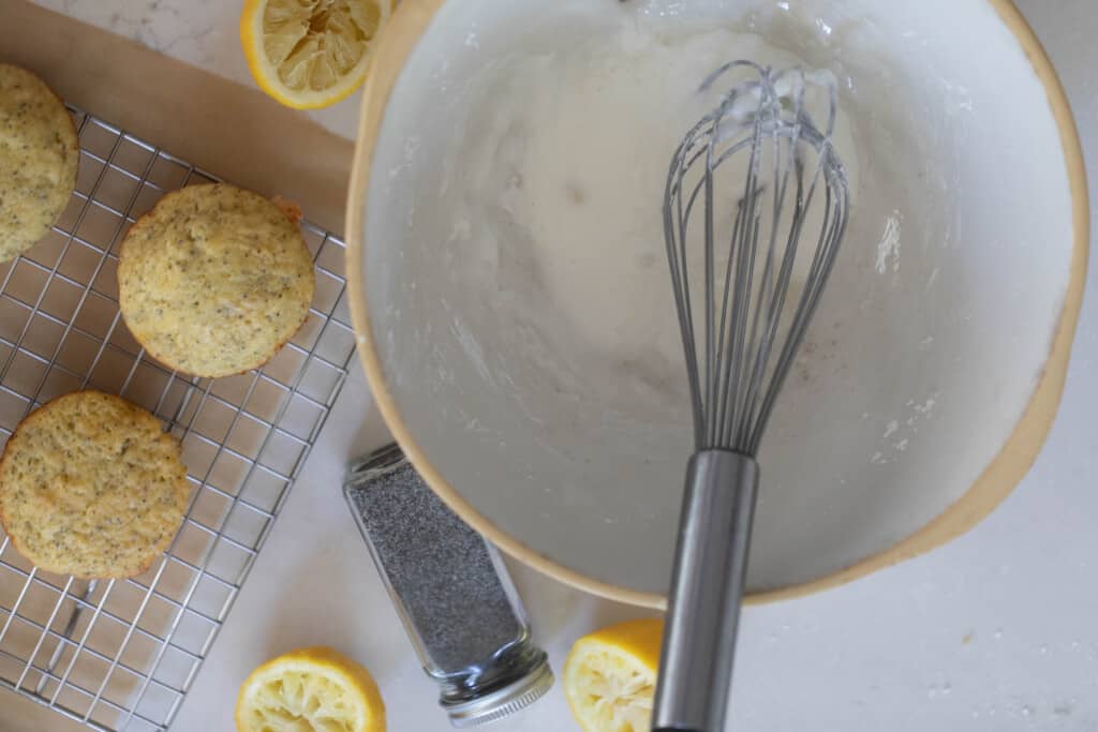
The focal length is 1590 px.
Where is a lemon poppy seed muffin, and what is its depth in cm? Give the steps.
Position in the image: (216, 280)
Edges: (119, 298), (312, 263)
Size in pixels = √((312 - 119)² + (298 - 263)²) = 196 px
Physical size ≈ 7.0 cm
Distance = focal length · physical size / size in pixels = 1590 · 7.0 / 196 = 56.8 cm
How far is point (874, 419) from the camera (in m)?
0.514
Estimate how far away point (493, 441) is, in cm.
50.3
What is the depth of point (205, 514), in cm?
61.2
